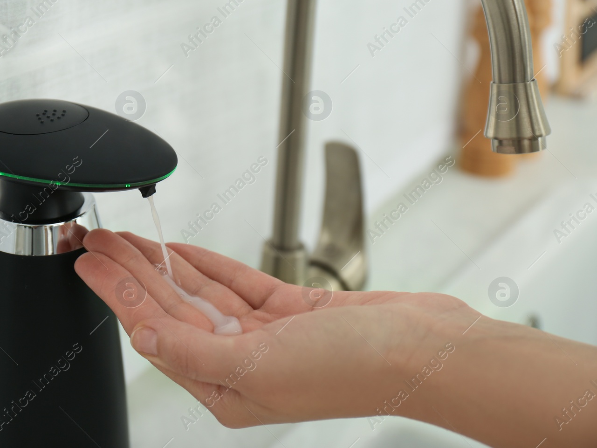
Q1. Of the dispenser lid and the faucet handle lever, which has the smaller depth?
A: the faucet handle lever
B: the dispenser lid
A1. B: the dispenser lid

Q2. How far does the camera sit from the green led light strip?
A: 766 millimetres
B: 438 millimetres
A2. B: 438 millimetres

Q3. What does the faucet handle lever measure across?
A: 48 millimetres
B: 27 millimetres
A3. B: 27 millimetres

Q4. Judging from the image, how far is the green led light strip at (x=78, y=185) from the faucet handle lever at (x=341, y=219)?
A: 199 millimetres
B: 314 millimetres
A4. B: 314 millimetres

